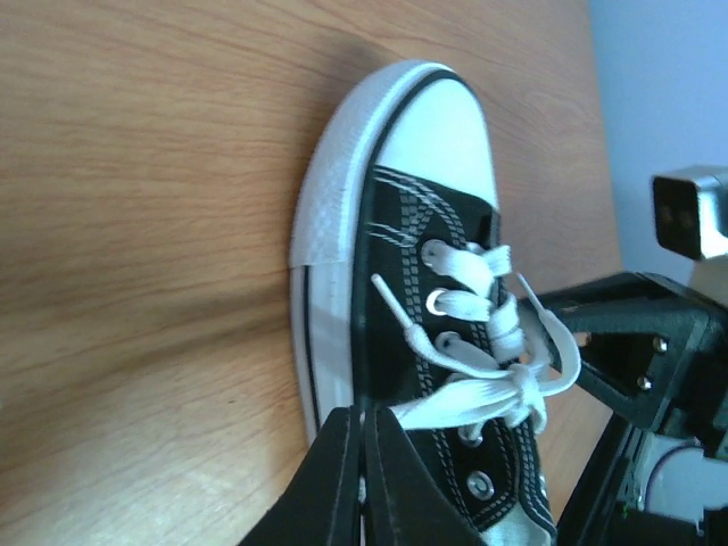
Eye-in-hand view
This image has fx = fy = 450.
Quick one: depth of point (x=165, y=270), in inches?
4.6

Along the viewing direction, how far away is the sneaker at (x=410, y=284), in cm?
14.7

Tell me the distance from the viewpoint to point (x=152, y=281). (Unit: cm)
11.5

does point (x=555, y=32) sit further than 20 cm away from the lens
yes

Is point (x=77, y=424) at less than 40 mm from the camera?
no

